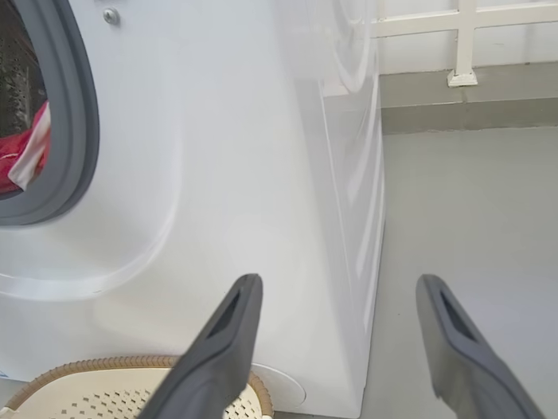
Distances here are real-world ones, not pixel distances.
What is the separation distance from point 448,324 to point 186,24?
193 millimetres

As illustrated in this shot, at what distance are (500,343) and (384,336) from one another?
0.522 ft

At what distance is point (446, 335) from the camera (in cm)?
8.0

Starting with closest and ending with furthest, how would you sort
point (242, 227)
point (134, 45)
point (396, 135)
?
1. point (134, 45)
2. point (242, 227)
3. point (396, 135)

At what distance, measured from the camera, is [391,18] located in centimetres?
107.1

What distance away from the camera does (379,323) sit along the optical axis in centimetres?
55.9

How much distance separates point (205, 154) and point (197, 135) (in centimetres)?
1.3

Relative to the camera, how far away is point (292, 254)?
0.942 feet

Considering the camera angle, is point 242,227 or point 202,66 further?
point 242,227

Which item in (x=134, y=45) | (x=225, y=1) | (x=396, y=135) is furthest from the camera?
(x=396, y=135)

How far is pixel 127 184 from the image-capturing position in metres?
0.315

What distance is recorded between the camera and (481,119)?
96.5 cm

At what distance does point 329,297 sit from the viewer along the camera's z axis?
0.307 m

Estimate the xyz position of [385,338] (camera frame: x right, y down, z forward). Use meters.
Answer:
(0.154, 0.186, 0.536)

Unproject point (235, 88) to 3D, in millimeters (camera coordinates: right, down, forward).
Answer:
(-23, -65, 224)

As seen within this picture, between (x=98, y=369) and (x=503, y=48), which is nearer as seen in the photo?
(x=98, y=369)

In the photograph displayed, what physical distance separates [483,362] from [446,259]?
621 millimetres

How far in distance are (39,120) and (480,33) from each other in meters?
1.124

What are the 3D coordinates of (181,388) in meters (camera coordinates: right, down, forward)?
(-0.018, 0.033, 0.071)

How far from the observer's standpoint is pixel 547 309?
1.671 ft

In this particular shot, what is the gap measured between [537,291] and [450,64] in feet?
2.649

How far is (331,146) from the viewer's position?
28.9 centimetres
